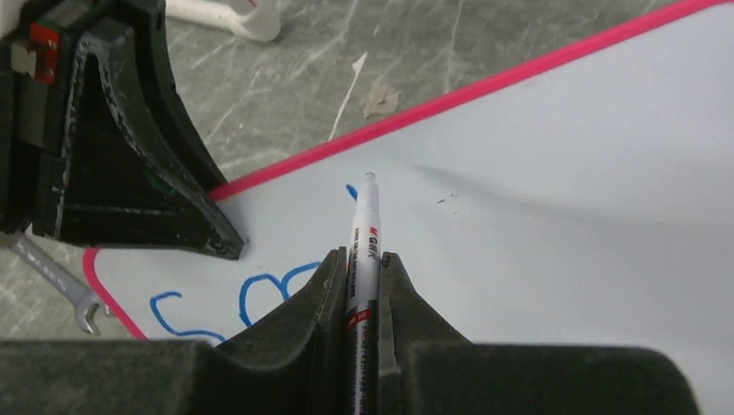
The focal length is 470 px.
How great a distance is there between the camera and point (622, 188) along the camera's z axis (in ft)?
0.681

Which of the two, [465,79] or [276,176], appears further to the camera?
[465,79]

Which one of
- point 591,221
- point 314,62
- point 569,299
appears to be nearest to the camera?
point 591,221

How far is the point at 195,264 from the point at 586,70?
0.211 m

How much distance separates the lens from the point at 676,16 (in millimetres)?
171

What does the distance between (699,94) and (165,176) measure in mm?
224

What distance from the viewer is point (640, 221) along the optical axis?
8.41 inches

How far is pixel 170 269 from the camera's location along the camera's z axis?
25.5 centimetres

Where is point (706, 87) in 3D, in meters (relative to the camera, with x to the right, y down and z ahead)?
(0.139, -0.049, 0.183)

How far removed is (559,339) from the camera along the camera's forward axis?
0.251 m

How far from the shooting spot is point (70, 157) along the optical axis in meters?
0.177

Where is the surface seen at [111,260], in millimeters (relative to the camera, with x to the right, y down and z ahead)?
(-138, 28, 255)

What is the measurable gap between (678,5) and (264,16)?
374mm

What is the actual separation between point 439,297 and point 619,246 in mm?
93

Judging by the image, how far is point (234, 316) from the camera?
0.876 ft

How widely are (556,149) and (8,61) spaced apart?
0.670ft

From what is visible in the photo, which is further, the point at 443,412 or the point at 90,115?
the point at 90,115

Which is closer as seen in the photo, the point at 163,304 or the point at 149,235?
the point at 149,235

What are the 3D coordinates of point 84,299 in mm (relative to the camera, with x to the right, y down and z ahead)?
(-297, 97, 498)

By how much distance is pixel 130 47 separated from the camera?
16.8 centimetres

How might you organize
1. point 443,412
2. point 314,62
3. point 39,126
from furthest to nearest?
1. point 314,62
2. point 39,126
3. point 443,412

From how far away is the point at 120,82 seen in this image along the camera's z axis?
167mm

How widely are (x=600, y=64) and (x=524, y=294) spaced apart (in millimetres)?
118
